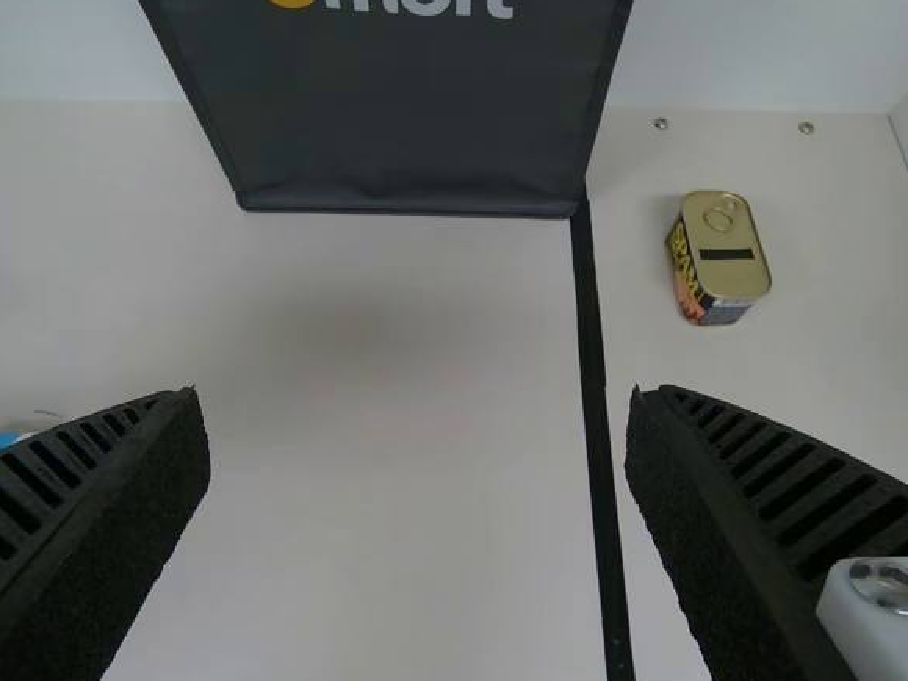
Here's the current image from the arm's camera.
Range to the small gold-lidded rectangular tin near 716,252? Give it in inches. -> 18.3in
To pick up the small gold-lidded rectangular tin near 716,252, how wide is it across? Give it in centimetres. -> 6.5cm
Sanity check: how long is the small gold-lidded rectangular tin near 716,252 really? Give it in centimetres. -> 10.7cm
